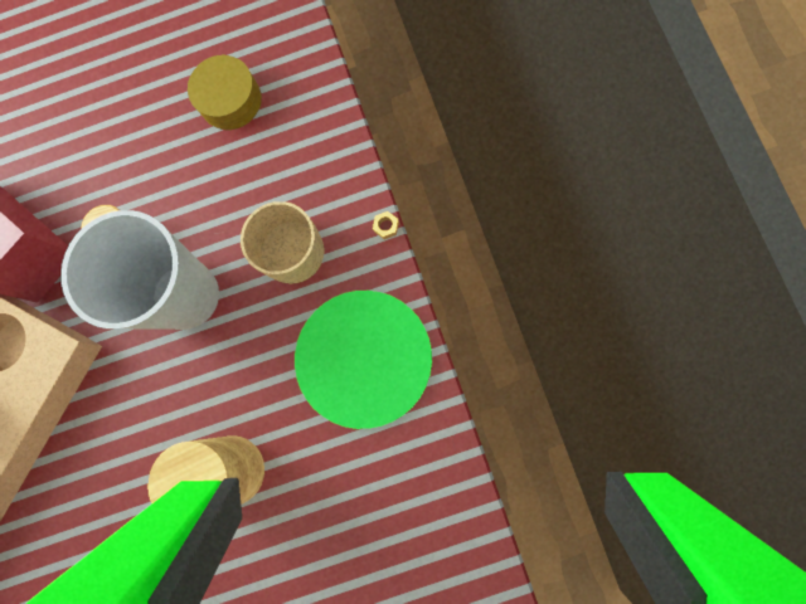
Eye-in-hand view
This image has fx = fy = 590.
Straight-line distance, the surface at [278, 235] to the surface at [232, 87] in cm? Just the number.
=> 11
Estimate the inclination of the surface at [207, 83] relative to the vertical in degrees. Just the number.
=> 90
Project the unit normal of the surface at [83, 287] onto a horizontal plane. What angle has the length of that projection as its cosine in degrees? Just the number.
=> 7
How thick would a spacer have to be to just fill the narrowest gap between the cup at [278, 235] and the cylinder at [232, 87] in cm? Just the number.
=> 8
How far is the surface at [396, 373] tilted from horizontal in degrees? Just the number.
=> 0
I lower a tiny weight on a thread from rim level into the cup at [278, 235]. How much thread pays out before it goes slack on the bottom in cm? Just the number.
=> 3
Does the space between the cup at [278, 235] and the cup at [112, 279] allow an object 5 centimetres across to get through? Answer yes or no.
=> No
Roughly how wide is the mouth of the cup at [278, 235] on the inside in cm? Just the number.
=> 5
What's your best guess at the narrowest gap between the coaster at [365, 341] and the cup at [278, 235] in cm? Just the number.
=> 2
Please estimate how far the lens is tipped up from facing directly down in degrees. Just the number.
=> 11
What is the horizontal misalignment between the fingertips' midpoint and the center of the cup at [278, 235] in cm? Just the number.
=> 16
